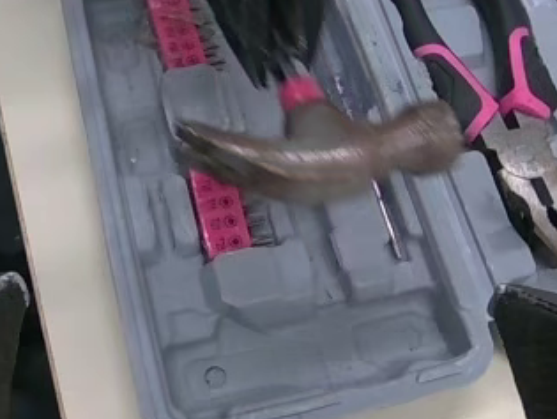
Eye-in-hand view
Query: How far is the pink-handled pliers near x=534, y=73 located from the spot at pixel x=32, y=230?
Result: about 8.0 in
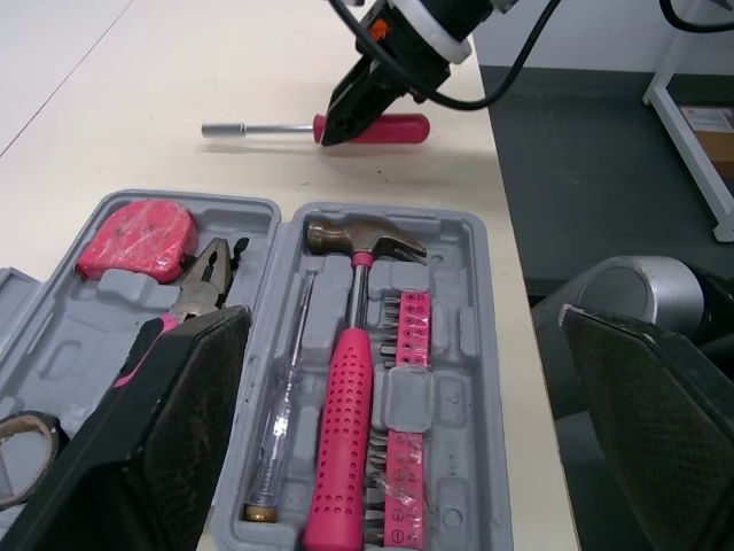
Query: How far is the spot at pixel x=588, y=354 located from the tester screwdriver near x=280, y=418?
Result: about 6.1 in
